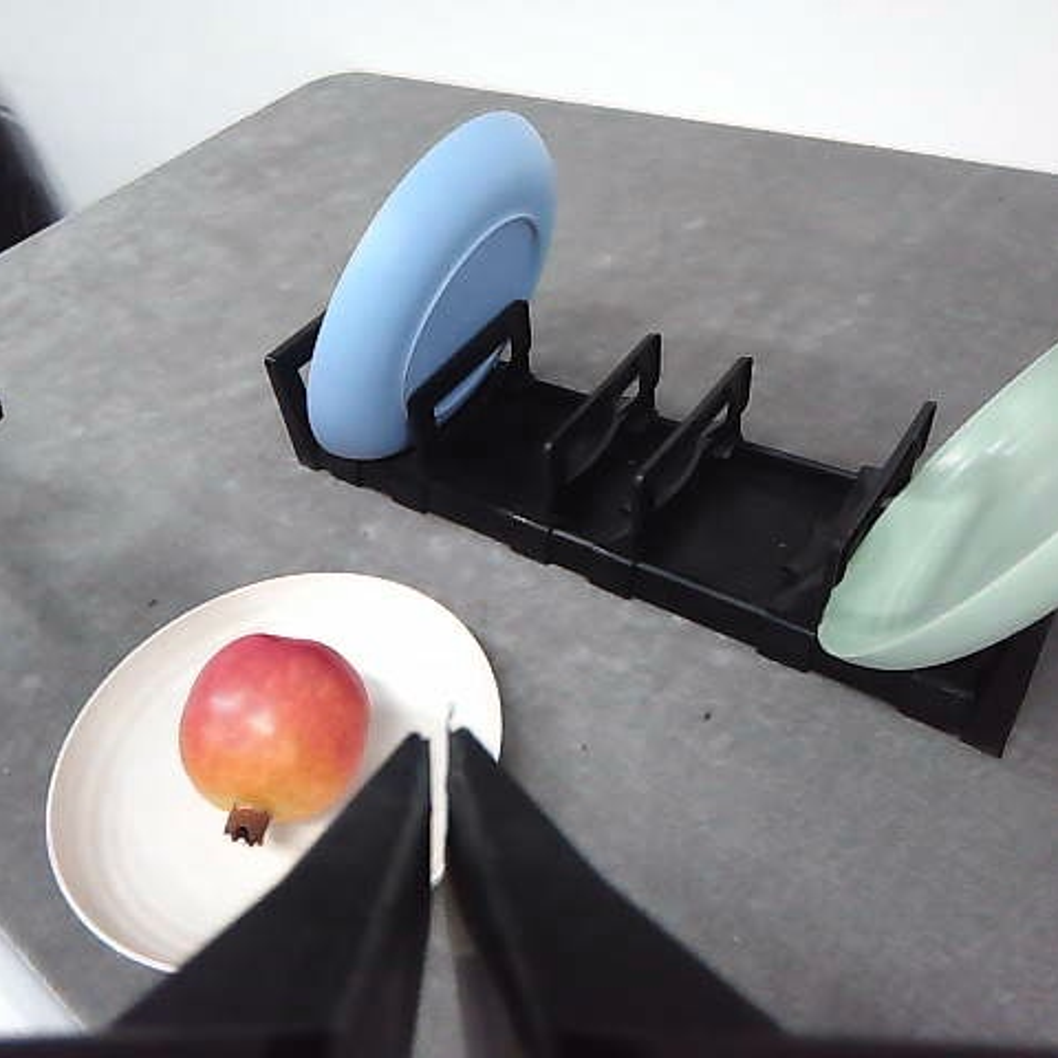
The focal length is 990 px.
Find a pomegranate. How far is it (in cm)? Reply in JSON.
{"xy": [274, 724], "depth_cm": 39.2}
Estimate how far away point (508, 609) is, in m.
0.505
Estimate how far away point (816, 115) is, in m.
0.795
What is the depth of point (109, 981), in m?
0.400
